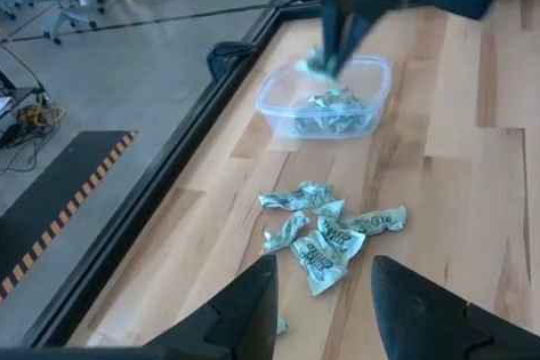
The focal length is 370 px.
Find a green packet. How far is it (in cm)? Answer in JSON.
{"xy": [371, 222], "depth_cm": 32.0}
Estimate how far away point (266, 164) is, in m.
0.413
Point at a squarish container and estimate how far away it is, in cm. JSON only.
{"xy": [290, 87], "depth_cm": 48.5}
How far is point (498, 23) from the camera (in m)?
0.468
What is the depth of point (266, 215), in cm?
36.4
